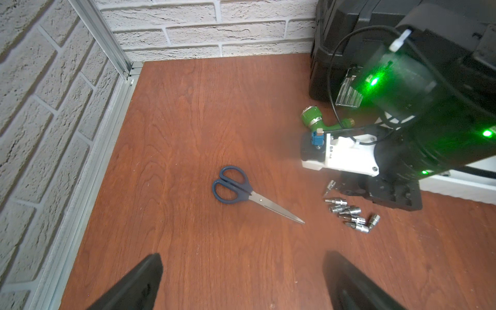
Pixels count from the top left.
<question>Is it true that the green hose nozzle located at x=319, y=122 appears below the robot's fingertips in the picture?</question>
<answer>no</answer>
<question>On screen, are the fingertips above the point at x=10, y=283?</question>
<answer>yes</answer>
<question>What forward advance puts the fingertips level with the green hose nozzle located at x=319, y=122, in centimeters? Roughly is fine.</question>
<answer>28 cm</answer>
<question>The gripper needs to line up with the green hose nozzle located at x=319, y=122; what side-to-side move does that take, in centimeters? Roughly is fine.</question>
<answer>15 cm to the right</answer>
